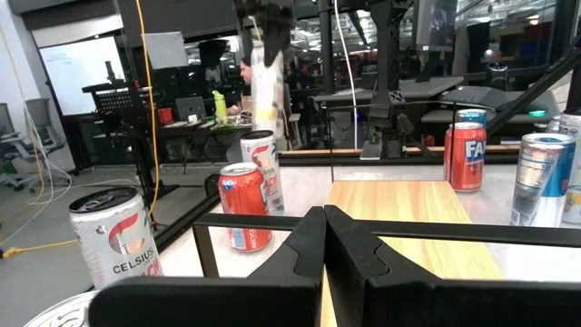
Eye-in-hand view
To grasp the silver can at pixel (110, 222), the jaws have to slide left.
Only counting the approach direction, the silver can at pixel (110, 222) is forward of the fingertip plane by 10.6 cm.
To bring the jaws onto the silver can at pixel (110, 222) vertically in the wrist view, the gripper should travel 6.5 cm down.
